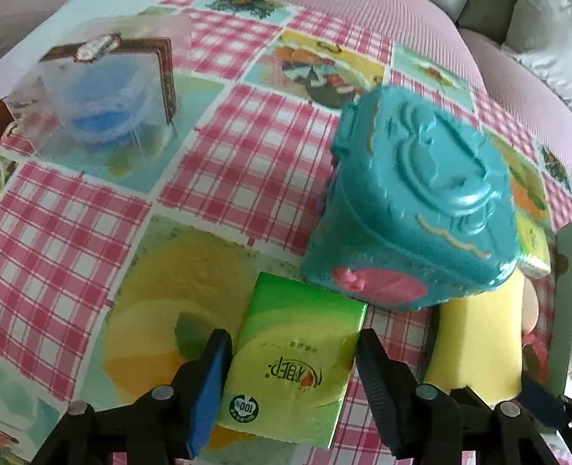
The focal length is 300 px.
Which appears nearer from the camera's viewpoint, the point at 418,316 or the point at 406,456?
the point at 406,456

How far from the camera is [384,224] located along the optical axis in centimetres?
8.5

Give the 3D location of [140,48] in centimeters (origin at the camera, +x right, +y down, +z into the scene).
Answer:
(-8.1, -10.6, 13.0)

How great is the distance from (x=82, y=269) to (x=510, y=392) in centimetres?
25.7

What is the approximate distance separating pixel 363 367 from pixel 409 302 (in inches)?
1.92

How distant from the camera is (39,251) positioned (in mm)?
132

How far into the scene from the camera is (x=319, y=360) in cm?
10.4

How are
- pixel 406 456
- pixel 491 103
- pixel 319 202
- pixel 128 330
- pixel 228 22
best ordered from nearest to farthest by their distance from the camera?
pixel 406 456 → pixel 128 330 → pixel 319 202 → pixel 228 22 → pixel 491 103

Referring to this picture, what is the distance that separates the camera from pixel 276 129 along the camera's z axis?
0.202 m

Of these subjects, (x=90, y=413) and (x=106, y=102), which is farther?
(x=106, y=102)

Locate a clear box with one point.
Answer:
[104,92]

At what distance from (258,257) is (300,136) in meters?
0.096

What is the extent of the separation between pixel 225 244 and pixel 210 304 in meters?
0.034

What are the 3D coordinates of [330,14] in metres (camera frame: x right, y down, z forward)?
(0.056, -0.292, 0.316)

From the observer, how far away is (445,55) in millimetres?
370

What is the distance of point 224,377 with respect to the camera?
101 millimetres

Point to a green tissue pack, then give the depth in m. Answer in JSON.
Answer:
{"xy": [292, 358], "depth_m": 0.103}

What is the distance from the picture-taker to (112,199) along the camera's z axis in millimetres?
157

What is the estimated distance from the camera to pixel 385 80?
0.264 m
